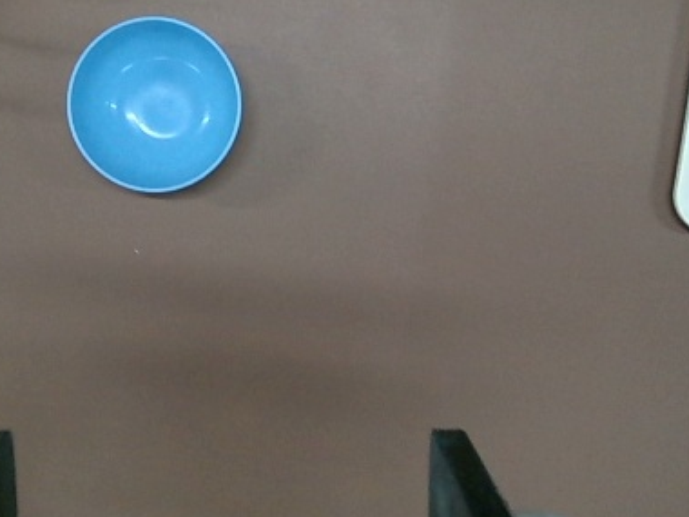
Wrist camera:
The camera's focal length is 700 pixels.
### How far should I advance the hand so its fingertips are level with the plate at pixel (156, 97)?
0.420 m

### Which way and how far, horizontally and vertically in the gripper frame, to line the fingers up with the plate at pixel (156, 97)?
left 0.082 m, up 0.093 m

